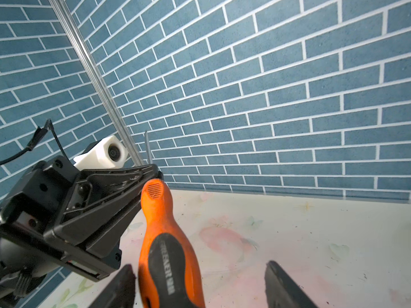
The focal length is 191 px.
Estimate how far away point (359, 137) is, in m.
0.440
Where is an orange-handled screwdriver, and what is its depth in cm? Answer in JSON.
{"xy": [159, 220], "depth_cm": 12.0}
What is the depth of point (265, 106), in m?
0.509
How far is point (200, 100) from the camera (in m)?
0.601
